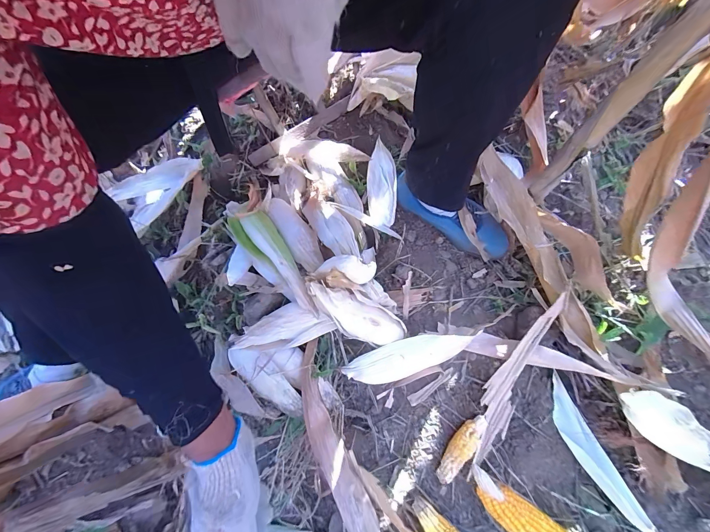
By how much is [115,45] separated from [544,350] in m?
0.618

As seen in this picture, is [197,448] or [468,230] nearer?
[197,448]

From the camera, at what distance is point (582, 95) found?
0.573m

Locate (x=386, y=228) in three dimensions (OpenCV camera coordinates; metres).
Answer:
(0.059, -0.070, 0.559)

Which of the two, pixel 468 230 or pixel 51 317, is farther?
pixel 468 230

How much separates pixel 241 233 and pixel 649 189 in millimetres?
612

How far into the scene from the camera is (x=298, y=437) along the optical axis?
1.530 feet

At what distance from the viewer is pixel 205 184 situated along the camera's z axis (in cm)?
61.2

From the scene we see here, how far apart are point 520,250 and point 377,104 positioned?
16.85 inches

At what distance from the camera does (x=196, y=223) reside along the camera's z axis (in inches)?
24.67

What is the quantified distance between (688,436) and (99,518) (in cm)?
90.2

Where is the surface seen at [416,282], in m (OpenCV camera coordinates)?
(0.111, 0.031, 0.551)

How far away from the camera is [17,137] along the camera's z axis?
174 millimetres

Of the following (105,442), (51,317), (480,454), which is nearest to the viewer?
(51,317)

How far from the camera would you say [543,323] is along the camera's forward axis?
18.71 inches

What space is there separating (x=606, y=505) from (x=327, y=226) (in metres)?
0.619

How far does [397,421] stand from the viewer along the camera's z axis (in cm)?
51.3

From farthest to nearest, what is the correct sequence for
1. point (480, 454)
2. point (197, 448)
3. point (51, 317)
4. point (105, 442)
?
point (105, 442) > point (480, 454) > point (197, 448) > point (51, 317)

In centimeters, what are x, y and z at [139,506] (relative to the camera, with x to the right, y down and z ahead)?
(-36.1, 40.3, 50.6)

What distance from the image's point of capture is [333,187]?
0.567 m

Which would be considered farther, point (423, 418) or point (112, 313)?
point (423, 418)

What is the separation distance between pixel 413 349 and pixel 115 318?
0.387 metres

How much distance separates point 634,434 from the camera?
477mm
